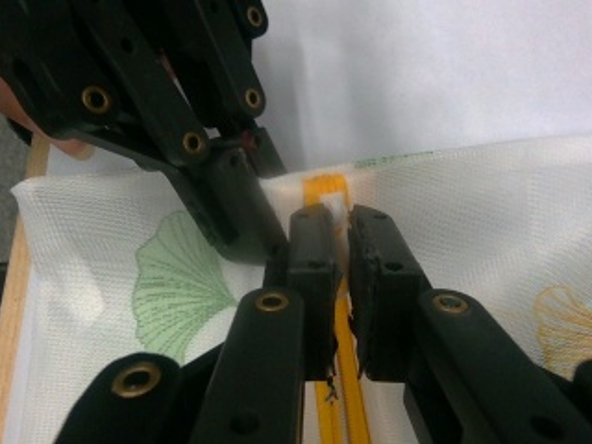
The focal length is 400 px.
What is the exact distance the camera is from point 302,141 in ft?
0.508

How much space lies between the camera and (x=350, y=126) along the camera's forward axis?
0.158 m

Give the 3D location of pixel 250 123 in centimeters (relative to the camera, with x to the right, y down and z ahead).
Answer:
(-1.3, -2.9, 11.7)

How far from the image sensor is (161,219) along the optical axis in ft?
0.438

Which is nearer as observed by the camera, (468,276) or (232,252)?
(232,252)

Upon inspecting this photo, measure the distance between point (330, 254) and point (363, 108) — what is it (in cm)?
9.9

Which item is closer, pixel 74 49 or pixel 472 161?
pixel 74 49

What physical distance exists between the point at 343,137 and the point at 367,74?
1.34 inches

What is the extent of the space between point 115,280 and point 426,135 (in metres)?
0.124

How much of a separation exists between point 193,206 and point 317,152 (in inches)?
2.38

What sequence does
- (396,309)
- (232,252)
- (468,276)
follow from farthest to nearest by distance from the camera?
(468,276)
(232,252)
(396,309)

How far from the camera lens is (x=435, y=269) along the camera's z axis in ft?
0.440

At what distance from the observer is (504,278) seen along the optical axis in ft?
0.440

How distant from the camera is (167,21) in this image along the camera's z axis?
4.13 inches

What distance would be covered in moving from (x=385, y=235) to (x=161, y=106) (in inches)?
2.30

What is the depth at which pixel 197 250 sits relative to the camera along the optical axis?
0.131m

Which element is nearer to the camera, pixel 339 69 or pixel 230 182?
pixel 230 182

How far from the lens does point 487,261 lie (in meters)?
0.136

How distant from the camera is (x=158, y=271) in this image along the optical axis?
0.425 ft

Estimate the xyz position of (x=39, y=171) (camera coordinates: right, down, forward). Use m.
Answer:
(-0.095, -0.019, 0.148)

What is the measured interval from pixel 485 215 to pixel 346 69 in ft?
0.271

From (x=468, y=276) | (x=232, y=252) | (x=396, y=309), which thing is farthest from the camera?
(x=468, y=276)

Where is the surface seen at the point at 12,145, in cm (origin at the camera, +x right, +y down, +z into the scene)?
(-68.2, -18.5, 96.1)
